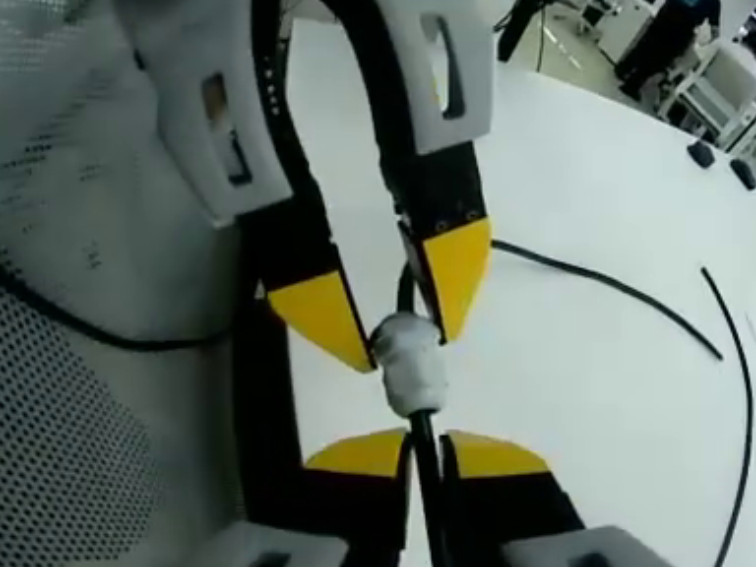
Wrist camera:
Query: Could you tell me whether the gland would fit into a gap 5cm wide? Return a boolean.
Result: true
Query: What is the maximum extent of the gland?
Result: Roughly 3.1cm at its longest.
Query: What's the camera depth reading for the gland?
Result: It's 11.9cm away.
